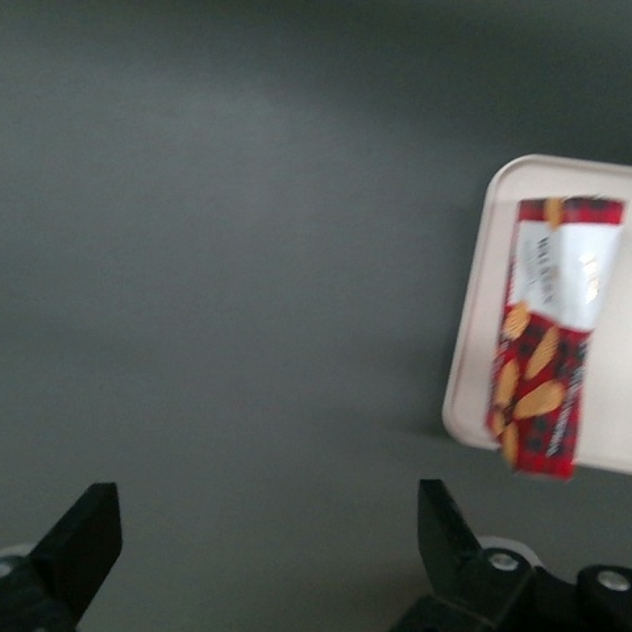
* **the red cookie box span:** 0.205 metres
